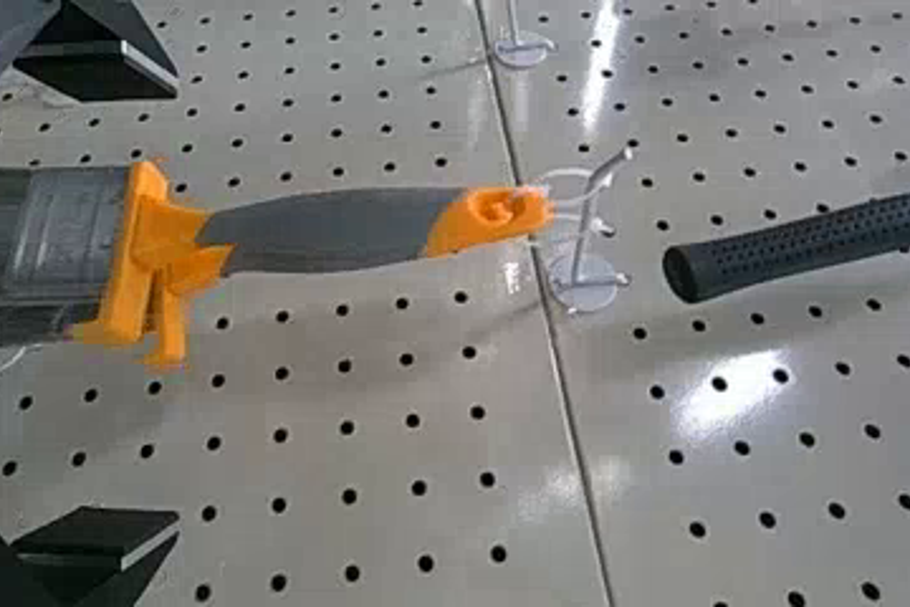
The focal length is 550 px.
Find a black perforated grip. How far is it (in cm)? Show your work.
Location: (711, 269)
Edges: (815, 216), (826, 265)
Apparent span = sqrt((826 - 815)^2 + (265 - 216)^2) = 50 px
Real span ≈ 2.0 cm
Distance from the camera = focal length * real span / apparent span = 550 * 2.0 / 50 = 22.0 cm
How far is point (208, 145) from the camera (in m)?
0.312
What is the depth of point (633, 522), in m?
0.221
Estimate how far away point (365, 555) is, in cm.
21.7
